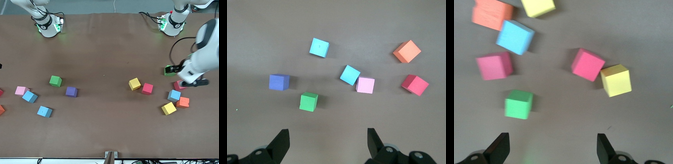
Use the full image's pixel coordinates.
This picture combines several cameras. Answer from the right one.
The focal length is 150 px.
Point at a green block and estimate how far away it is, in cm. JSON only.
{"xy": [518, 104], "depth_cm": 42.0}
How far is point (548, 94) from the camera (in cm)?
47.6
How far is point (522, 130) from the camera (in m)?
0.53
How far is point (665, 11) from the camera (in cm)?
38.2
